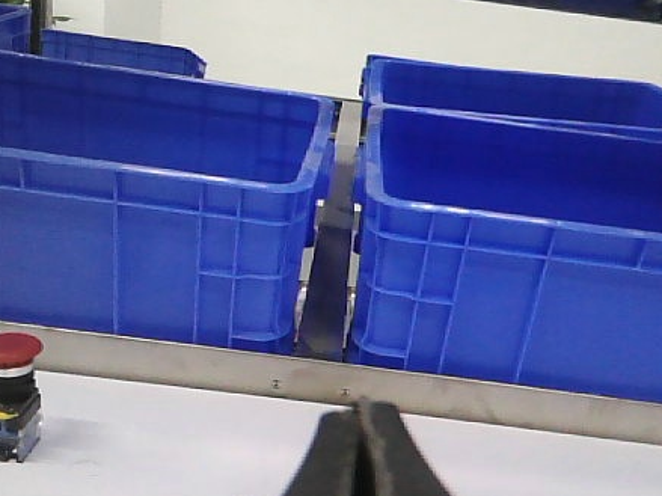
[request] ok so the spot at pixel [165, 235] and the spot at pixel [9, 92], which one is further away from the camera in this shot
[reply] the spot at pixel [9, 92]
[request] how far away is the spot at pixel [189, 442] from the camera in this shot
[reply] 20.7 inches
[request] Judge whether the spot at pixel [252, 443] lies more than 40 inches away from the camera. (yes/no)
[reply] no
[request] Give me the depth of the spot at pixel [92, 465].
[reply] 19.2 inches
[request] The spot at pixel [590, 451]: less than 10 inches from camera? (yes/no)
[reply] no
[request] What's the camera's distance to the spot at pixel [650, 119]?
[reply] 40.5 inches
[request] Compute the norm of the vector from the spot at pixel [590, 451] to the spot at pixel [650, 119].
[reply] 24.1 inches
